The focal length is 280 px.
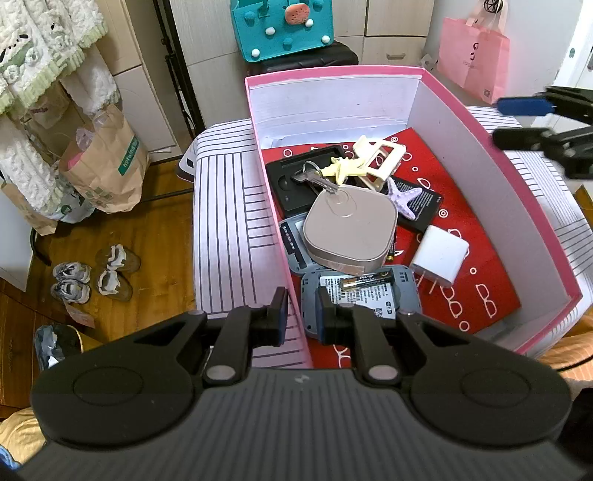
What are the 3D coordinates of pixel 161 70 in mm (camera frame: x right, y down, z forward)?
(-597, -682, 937)

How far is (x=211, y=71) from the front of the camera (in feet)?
2.777

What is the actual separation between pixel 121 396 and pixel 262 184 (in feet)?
0.872

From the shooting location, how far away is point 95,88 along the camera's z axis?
70.5 centimetres

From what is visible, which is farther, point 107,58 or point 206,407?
point 107,58

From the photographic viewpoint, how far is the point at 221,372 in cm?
5.9

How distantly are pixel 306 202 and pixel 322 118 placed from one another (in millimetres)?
110

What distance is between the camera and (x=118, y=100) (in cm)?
86.9

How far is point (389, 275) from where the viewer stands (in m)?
0.217

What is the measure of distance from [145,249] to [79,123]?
1.976 ft

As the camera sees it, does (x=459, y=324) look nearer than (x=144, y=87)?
Yes

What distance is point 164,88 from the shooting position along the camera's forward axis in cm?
99.5

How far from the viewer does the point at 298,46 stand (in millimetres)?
724

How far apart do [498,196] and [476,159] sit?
0.142 ft

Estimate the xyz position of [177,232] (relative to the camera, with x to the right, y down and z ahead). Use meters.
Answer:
(-0.500, 0.017, 1.051)

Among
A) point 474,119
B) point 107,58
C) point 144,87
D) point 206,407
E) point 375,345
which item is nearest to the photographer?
point 206,407

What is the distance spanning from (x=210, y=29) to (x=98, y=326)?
3.886 feet

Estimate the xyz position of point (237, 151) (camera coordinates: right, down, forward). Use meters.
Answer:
(-0.077, -0.095, 0.326)

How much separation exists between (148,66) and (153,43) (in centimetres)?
11.5

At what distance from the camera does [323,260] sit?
0.220 meters

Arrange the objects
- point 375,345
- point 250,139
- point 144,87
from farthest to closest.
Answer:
point 144,87
point 250,139
point 375,345

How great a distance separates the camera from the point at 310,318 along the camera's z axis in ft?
0.682

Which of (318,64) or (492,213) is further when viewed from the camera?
(318,64)
